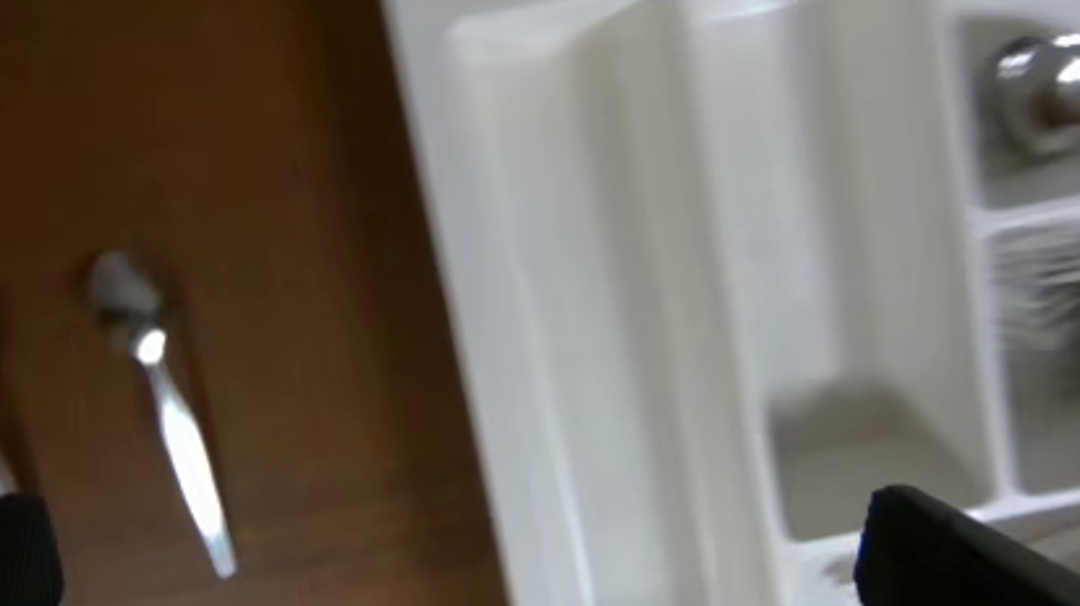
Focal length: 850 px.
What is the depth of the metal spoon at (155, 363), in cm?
33.7
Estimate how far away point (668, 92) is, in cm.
29.4
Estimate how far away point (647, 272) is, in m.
0.32
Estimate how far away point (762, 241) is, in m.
0.33
